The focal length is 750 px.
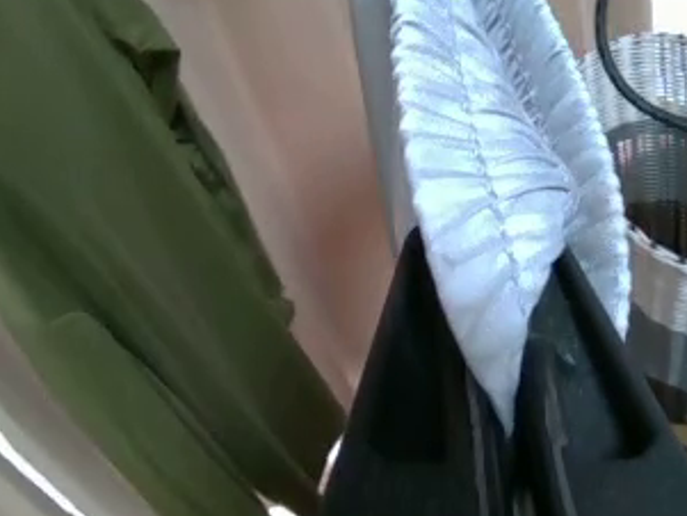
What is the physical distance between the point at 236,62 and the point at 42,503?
513 mm

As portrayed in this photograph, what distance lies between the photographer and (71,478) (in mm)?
844

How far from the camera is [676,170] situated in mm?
1094

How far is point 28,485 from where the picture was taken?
80.6cm

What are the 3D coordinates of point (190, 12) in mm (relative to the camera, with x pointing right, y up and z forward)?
(-147, 241, 750)

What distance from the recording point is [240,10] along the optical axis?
0.786 m

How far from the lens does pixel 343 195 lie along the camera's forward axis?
3.203 ft

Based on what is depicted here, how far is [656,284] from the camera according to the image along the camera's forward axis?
785mm

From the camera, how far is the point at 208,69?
78.4 centimetres

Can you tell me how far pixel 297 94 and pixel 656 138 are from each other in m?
0.553

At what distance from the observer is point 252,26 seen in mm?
800

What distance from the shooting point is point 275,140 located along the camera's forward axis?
872 mm

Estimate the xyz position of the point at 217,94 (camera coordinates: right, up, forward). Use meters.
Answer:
(-0.128, 0.172, 0.802)

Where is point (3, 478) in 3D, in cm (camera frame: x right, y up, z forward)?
(-33.9, -22.3, 78.2)
